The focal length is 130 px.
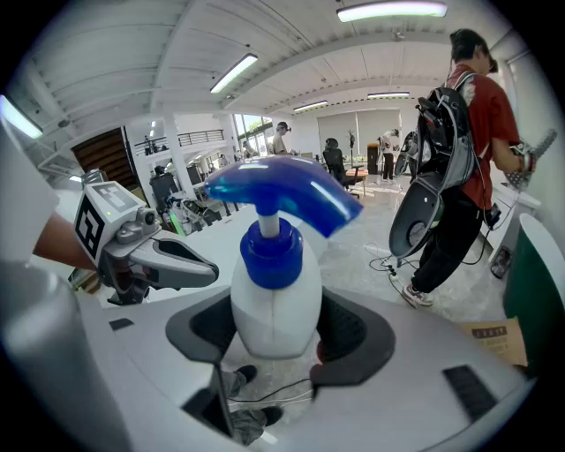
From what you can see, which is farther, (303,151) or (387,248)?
(303,151)

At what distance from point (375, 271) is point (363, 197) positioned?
207.3 centimetres

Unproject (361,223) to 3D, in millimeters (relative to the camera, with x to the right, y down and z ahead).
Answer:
(1171, 27, 1768)

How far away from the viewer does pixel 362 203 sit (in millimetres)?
2339

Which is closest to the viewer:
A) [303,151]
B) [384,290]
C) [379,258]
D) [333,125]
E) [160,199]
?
[384,290]

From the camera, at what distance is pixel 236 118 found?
23.629 feet

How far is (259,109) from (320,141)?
9.947 ft

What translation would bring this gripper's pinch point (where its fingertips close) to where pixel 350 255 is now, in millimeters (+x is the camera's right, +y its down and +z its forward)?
(739, 303, 1193)

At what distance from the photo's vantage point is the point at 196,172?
3237mm

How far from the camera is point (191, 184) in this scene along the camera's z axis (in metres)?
2.844

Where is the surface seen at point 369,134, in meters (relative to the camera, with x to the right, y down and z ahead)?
(3.609, -3.560, 4.276)

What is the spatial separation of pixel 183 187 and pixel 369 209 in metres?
3.969

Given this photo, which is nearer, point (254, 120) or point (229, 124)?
point (254, 120)

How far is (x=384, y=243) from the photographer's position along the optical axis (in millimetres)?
1323

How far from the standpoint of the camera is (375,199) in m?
2.433

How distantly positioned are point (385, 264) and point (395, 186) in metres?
3.112

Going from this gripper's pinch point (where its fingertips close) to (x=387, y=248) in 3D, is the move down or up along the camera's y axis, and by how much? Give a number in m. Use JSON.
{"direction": "down", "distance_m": 0.244}

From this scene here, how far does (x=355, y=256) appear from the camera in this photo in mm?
1273

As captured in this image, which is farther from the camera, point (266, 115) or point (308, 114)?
point (308, 114)

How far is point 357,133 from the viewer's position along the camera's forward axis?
178.85 inches

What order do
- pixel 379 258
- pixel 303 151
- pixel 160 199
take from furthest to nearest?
1. pixel 303 151
2. pixel 160 199
3. pixel 379 258

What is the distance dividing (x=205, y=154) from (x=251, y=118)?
3.980 metres

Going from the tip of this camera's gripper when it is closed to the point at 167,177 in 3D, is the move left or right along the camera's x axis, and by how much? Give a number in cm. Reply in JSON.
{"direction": "left", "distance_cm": 272.5}

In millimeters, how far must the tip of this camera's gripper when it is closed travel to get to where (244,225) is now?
926

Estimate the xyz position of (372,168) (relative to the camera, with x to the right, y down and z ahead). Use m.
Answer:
(3.590, -2.118, 4.452)

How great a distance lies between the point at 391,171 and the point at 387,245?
3453 millimetres

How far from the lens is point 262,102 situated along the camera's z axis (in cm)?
362.0
